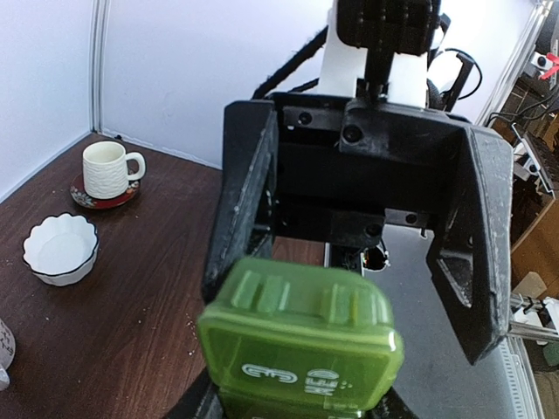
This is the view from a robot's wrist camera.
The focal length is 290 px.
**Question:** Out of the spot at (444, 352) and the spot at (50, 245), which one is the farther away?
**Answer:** the spot at (444, 352)

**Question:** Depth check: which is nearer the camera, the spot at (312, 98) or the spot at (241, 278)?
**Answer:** the spot at (241, 278)

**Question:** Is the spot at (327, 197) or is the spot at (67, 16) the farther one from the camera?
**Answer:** the spot at (67, 16)

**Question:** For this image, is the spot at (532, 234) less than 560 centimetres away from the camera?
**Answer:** yes

